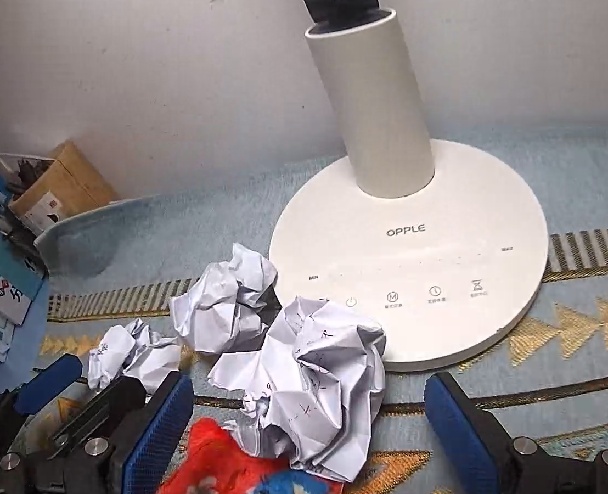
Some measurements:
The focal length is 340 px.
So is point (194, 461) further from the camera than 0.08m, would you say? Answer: yes
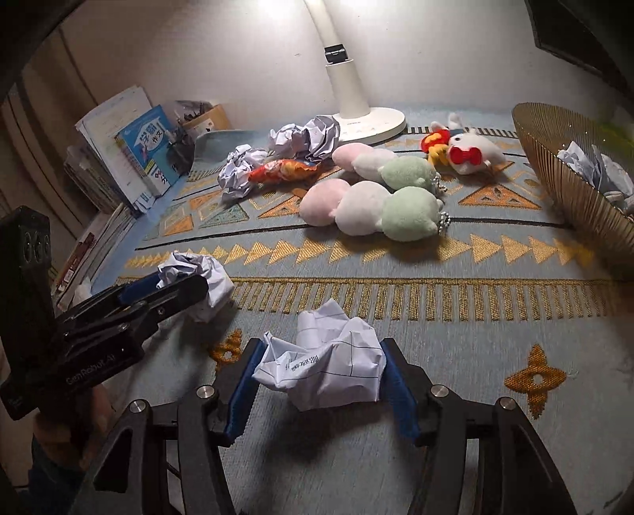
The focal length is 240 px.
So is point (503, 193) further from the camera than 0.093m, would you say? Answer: yes
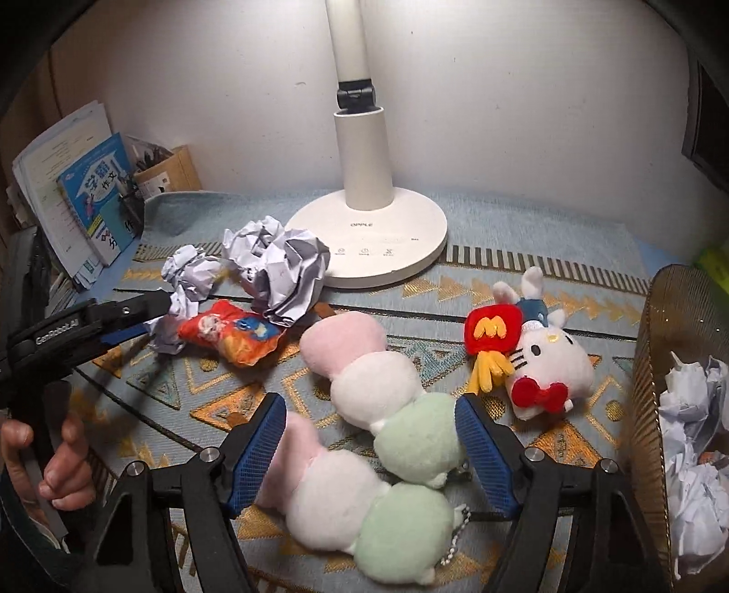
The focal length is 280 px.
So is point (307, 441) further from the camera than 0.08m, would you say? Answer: yes
